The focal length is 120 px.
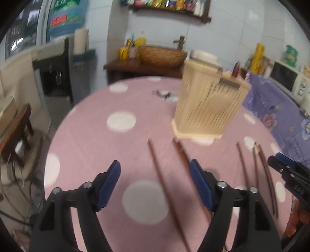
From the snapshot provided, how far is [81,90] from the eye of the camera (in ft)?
2.441

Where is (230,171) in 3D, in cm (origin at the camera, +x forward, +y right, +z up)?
(20.6, 16.0, -8.7)

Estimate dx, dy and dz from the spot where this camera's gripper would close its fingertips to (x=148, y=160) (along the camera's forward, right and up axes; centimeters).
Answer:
(7.6, -1.2, -1.9)

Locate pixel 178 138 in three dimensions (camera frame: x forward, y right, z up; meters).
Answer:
(0.257, 0.052, -0.019)

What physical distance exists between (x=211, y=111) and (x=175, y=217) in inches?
7.80

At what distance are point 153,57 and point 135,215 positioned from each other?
2.695 feet

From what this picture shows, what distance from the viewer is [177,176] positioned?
190 millimetres

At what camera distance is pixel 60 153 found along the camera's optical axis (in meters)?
0.179

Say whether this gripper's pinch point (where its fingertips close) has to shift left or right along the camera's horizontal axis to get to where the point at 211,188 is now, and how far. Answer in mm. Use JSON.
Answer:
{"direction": "right", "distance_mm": 38}

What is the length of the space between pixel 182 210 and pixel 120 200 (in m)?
0.092

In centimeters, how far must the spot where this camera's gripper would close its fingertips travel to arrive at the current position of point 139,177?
6.9

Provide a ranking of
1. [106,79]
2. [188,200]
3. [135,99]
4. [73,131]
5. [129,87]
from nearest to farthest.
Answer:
[188,200] → [73,131] → [135,99] → [129,87] → [106,79]

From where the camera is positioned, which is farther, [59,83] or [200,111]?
[59,83]

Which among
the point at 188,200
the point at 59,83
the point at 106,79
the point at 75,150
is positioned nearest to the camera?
the point at 188,200

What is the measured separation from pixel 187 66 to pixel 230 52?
123.4 centimetres

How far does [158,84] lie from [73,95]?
61.2 centimetres

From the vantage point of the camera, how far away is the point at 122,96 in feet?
1.183

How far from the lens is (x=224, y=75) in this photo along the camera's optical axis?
0.524 feet

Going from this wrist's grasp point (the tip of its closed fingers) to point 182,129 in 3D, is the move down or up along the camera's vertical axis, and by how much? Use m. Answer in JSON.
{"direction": "up", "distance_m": 0.036}

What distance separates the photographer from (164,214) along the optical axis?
139mm

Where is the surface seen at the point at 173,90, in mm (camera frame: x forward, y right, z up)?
(449, 72, 156)

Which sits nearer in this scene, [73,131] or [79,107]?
[73,131]

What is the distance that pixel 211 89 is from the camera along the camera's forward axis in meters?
0.181

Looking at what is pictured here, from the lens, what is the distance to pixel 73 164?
0.170 m

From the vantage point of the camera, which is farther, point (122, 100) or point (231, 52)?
point (231, 52)

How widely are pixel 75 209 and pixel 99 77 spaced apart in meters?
0.933

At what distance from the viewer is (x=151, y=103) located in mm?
349
